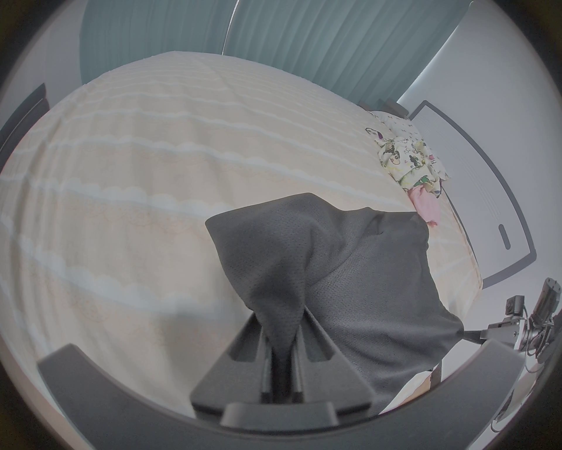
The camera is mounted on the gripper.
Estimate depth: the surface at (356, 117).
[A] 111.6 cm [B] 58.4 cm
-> B
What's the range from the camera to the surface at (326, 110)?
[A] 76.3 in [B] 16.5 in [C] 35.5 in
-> B
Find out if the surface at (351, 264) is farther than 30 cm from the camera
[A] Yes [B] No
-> B
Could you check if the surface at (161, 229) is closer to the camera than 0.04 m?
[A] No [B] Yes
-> A
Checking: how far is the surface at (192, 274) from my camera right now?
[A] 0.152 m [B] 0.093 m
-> B
